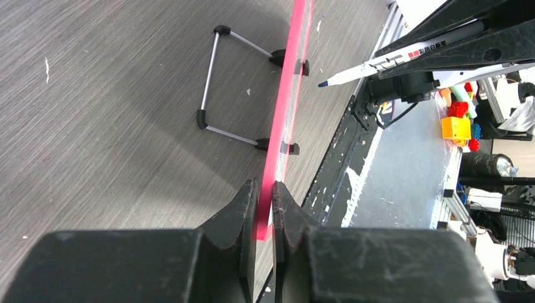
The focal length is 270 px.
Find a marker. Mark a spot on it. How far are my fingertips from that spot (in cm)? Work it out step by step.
Where the fingertips would meet: pixel (262, 186), depth ≈ 14.9 cm
Marker: pixel (411, 52), depth ≈ 19.2 cm
Forward = object depth - fingertip depth = 19.2 - 14.9 = 4.3 cm
Right of the fingertips ≈ 10.5 cm
Down from the fingertips ≈ -8.9 cm
Distance = √(forward² + right² + down²) = √(4.3² + 10.5² + (-8.9)²) = 14.4 cm
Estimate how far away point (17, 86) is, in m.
0.25
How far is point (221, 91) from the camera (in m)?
0.39
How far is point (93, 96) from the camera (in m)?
0.29
